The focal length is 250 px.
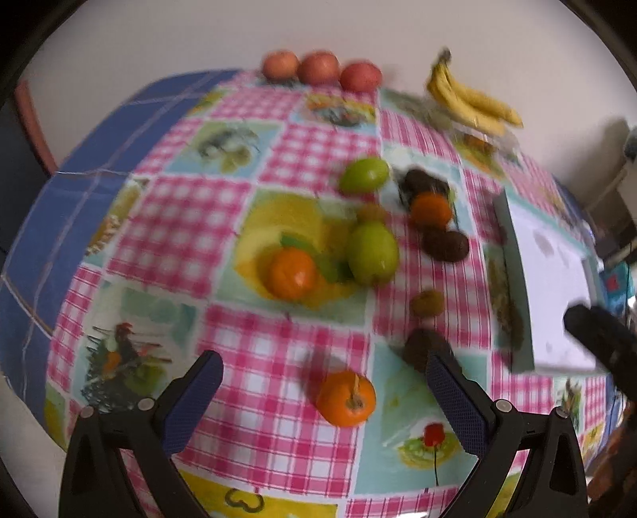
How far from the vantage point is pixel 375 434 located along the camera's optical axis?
14.0cm

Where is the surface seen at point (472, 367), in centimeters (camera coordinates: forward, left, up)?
(17.0, -12.7, -7.4)

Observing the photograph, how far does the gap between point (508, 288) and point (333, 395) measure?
8.64 inches

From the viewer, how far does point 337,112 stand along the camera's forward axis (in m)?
0.290

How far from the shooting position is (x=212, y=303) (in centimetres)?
16.6

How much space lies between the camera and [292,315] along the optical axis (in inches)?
6.72

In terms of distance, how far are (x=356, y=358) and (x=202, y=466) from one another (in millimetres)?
136

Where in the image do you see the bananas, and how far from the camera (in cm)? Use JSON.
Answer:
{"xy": [474, 100], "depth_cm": 27.0}

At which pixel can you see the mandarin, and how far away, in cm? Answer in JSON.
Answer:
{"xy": [346, 398], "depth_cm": 12.4}

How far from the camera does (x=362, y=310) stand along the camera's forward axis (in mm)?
179

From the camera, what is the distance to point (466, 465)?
0.428 ft

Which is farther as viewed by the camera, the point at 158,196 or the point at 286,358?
the point at 158,196

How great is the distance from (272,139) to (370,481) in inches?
13.45

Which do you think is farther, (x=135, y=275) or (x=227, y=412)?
(x=135, y=275)

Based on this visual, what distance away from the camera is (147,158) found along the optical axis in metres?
0.222

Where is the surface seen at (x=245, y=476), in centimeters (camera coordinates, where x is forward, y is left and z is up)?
(11.7, 5.1, -12.8)

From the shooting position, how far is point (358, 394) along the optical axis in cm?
12.4

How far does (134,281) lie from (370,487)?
242 millimetres
